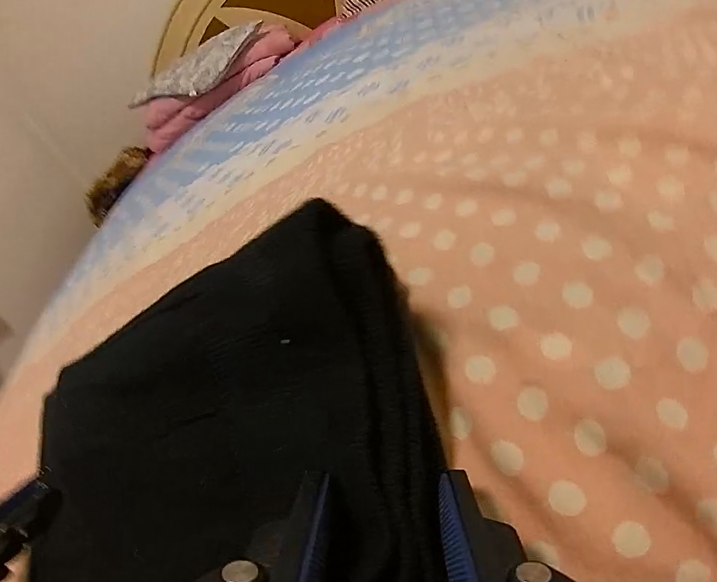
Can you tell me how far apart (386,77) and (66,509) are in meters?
0.537

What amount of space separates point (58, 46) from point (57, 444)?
7.484 ft

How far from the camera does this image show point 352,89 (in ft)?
1.840

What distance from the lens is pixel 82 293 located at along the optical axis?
739 mm

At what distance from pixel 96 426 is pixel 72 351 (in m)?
0.411

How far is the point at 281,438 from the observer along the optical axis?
143 millimetres

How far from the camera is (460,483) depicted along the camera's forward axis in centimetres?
10.0

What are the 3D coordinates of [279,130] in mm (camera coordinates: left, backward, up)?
(110, -619, 225)

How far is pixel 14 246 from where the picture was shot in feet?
5.425

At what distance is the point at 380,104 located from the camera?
458mm

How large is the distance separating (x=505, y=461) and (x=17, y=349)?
79.79 inches

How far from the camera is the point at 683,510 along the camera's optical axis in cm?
7.9

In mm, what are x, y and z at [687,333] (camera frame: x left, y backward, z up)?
(-90, -105, -9)

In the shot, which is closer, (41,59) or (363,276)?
(363,276)

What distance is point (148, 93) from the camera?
143.4 cm

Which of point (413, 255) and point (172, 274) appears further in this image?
point (172, 274)

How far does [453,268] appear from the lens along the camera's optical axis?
0.169m

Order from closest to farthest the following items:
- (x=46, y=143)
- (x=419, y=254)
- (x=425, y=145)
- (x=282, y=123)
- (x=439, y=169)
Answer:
(x=419, y=254) → (x=439, y=169) → (x=425, y=145) → (x=282, y=123) → (x=46, y=143)

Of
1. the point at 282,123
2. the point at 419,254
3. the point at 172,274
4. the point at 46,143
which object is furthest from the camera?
the point at 46,143

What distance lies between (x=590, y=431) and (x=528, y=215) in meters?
0.086

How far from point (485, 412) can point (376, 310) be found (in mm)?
48

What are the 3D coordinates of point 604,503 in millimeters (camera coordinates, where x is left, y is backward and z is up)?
(-59, -92, -49)

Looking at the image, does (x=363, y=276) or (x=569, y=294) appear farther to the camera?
(x=363, y=276)
